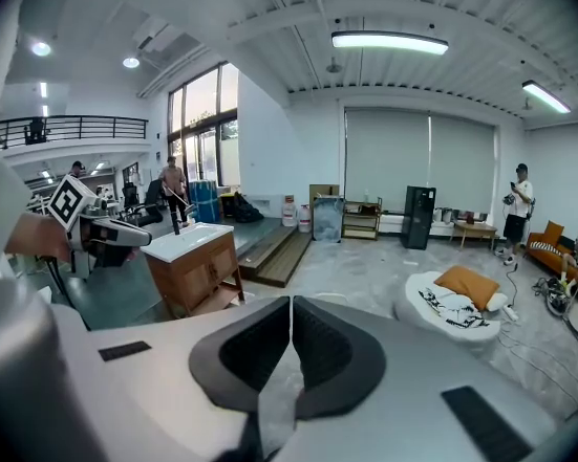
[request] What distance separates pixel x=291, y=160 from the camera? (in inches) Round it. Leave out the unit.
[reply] 122
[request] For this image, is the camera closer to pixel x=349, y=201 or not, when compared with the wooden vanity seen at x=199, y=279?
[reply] nope
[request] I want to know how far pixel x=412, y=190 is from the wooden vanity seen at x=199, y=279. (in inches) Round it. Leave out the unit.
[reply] 116
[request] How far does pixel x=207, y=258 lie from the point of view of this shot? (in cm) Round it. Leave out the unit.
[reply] 102
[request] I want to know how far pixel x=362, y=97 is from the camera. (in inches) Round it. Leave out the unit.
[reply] 88
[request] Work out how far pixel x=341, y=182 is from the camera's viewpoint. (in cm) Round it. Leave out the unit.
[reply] 289
